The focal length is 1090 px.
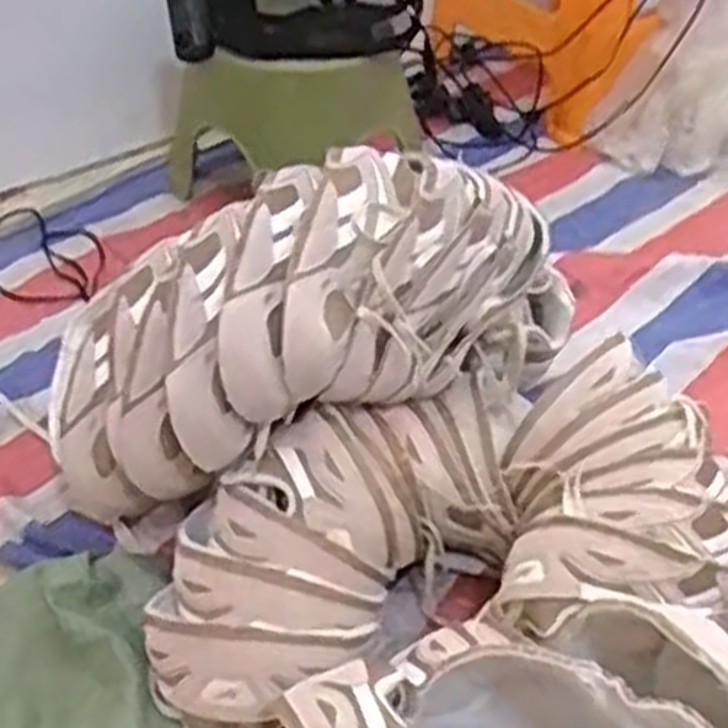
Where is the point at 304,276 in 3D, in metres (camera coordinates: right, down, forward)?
(-0.044, -0.065, 0.811)

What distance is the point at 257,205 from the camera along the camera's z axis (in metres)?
0.84

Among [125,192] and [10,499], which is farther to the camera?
[125,192]

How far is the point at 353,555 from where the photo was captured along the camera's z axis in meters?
0.84

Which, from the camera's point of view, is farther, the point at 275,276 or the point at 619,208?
the point at 619,208

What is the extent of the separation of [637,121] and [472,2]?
45.0 centimetres

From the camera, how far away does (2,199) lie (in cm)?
159.6

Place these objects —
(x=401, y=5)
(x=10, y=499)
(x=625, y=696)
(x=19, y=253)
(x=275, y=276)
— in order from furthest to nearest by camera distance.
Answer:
1. (x=19, y=253)
2. (x=401, y=5)
3. (x=10, y=499)
4. (x=275, y=276)
5. (x=625, y=696)

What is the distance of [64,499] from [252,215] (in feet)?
1.31

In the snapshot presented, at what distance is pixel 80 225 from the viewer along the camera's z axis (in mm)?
1542

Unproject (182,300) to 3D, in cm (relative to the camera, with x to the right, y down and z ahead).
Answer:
(-14.1, -5.0, 84.4)

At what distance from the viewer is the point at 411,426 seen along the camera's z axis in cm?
90.6

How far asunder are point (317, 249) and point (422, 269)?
90 millimetres

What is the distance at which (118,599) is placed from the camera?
2.970 feet

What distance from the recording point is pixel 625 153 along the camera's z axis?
1505 mm

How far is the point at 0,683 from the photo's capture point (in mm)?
890

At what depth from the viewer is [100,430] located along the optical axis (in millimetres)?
949

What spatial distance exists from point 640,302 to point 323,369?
0.58 metres

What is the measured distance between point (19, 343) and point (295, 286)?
629 millimetres

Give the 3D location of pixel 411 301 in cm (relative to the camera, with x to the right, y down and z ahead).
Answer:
(3.8, -4.9, 85.9)

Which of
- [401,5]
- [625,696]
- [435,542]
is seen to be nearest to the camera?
[625,696]

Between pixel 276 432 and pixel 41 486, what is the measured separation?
351 mm

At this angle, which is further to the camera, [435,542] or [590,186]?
[590,186]
